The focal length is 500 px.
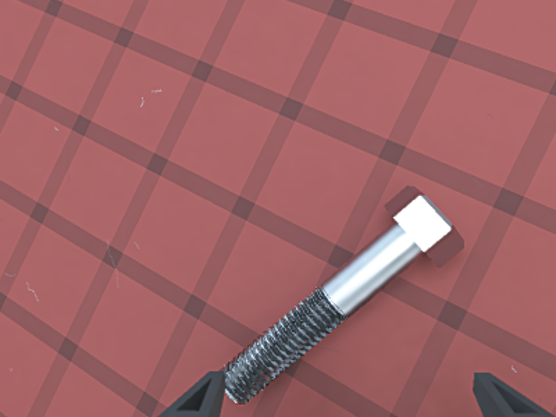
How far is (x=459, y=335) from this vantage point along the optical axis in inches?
7.02

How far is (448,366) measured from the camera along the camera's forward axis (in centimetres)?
17.8

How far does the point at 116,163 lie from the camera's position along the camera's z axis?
0.229 meters

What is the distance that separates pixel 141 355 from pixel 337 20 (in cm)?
16.2

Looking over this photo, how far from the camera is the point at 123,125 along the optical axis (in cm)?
23.0

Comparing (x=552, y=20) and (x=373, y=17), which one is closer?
(x=552, y=20)

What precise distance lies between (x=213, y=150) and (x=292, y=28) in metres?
0.061

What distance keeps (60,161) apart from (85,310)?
0.230ft

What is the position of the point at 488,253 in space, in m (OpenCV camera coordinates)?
(0.075, 0.016, 0.178)

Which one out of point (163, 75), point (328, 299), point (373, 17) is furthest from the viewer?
point (163, 75)

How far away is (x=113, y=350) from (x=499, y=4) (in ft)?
0.686

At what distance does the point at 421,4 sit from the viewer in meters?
0.195

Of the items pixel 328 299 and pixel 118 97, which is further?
pixel 118 97

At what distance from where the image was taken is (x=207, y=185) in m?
0.214

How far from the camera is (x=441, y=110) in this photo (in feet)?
0.619

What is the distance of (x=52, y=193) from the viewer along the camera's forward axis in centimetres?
23.8

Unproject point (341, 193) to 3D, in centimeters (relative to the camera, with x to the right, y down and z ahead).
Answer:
(2.5, -0.6, 19.7)

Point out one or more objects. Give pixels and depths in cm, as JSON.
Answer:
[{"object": "bolt", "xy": [345, 291], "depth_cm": 17.2}]
